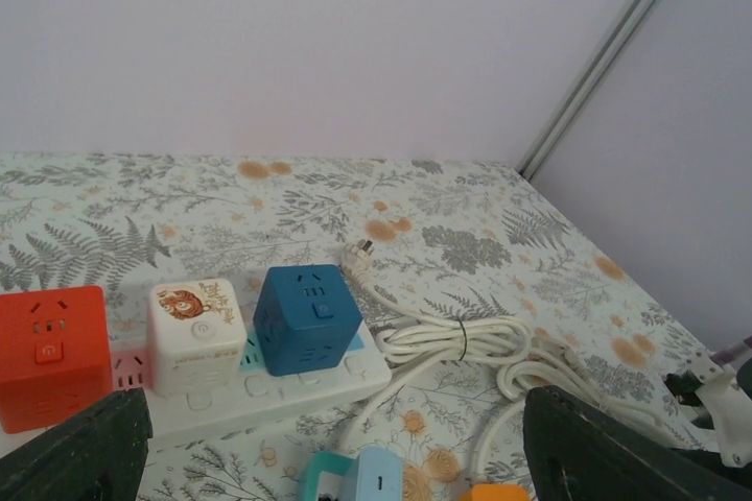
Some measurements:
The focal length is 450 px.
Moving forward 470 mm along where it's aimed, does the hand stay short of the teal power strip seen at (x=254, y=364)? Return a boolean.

False

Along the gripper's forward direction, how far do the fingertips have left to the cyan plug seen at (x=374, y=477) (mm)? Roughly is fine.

About 110 mm

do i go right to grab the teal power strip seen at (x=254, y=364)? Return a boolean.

False

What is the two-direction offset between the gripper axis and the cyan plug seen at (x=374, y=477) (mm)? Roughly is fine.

Right: 25 mm, then down: 160 mm

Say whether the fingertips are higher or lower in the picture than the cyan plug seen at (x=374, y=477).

Higher

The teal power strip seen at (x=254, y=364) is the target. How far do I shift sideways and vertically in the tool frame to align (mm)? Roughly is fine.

Left: 59 mm, then down: 152 mm

